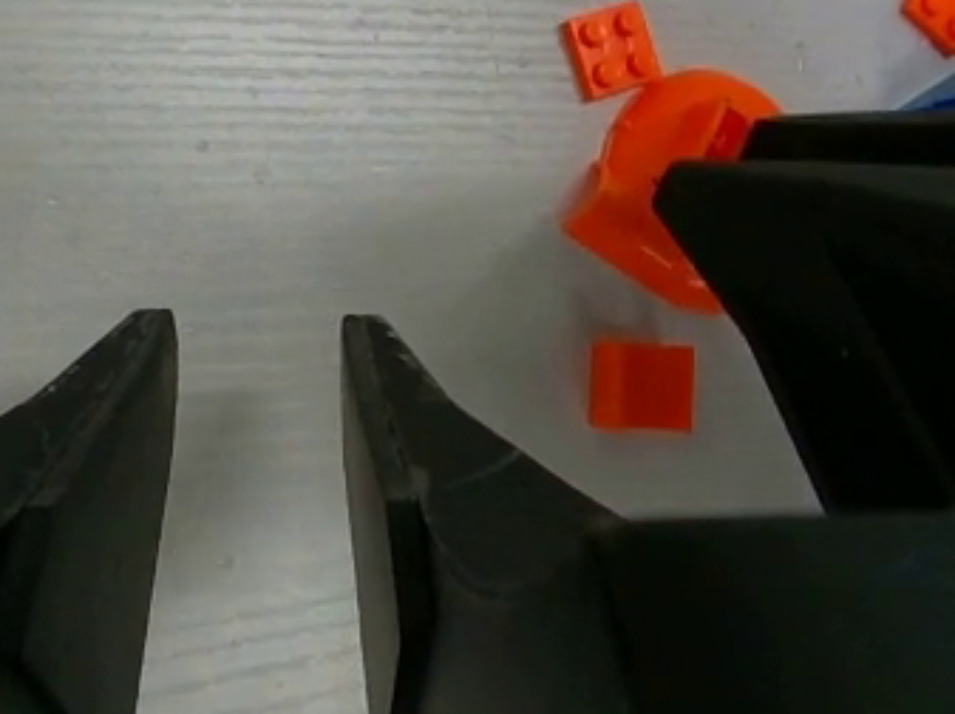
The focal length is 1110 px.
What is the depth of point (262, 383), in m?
0.186
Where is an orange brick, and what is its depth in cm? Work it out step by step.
Location: (639, 378)
Opposite edges: (590, 386), (692, 386)
Apparent size = 692 − 590 = 102 px
True size ≈ 1.9 cm
Distance from the camera = focal length × true size ÷ apparent size = 1110 × 1.9 ÷ 102 = 20.7 cm
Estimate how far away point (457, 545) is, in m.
0.073
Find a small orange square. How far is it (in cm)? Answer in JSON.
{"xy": [947, 1], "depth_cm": 23.4}
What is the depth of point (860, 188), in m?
0.143
